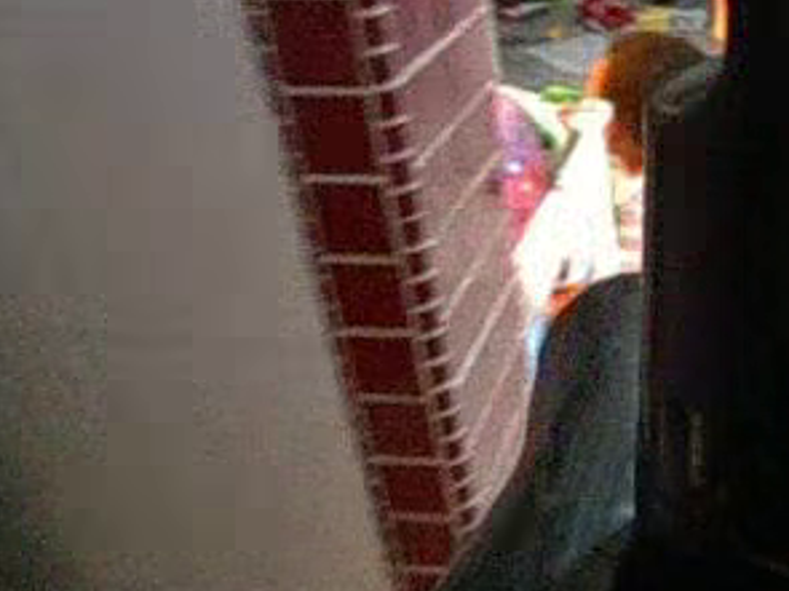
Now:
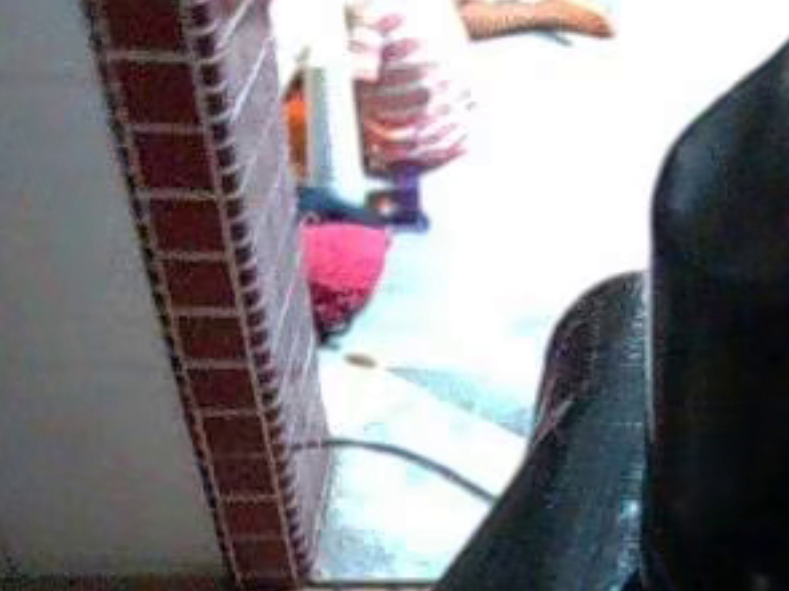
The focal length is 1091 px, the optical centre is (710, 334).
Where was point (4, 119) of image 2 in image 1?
[248, 383]
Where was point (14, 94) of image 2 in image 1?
[257, 361]
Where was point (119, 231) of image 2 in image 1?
[352, 485]
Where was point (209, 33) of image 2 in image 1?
[431, 302]
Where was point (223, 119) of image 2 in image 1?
[446, 382]
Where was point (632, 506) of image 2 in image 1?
on the gripper
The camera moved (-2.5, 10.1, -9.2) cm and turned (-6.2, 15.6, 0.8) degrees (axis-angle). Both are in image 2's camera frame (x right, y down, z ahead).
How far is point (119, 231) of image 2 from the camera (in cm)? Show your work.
In image 1: (352, 485)
Lens distortion: small
With the camera's turn undone = (352, 485) rotated by (6.2, -15.6, -0.8) degrees = (-12, 386)
Disparity in y = 386 - 231 = 155 px
Pixels from centre = 386 - 334 = 52 px
Depth = (focal length * move down - pixels from centre * move ahead) / disparity = (1091 * 10.1 - 52 * (-9.2)) / 155 = (11019.1 - (-478.4)) / 155 = 11497.5 / 155 = 74.2 cm
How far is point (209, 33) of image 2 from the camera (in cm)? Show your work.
In image 1: (431, 302)
Lens distortion: small
With the camera's turn undone = (431, 302) rotated by (6.2, -15.6, -0.8) degrees = (75, 178)
Disparity in y = 178 - 33 = 145 px
Pixels from centre = 178 - 334 = -156 px
Depth = (focal length * move down - pixels from centre * move ahead) / disparity = (1091 * 10.1 - (-156) * (-9.2)) / 145 = (11019.1 - 1435.2) / 145 = 9583.9 / 145 = 66.1 cm
